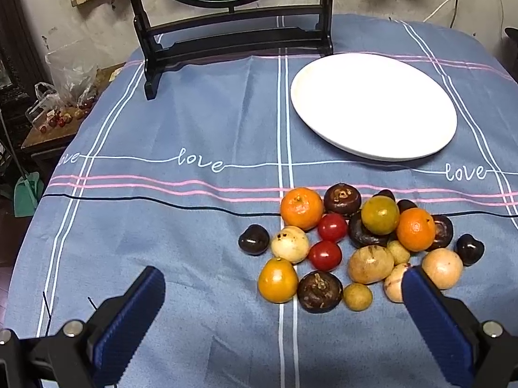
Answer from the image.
The true width of the yellow-brown round fruit located at (278,278) is 0.04 metres.
From the viewpoint of this photo, the dark fruit located at (320,290) is 0.26 metres away.
Of the yellow-brown round fruit located at (278,278) and the white plate located at (372,106), the one nearer the lens is the yellow-brown round fruit.
The Euclidean distance from the black stand located at (160,59) to the dark fruit located at (320,290) measures 0.51 metres.
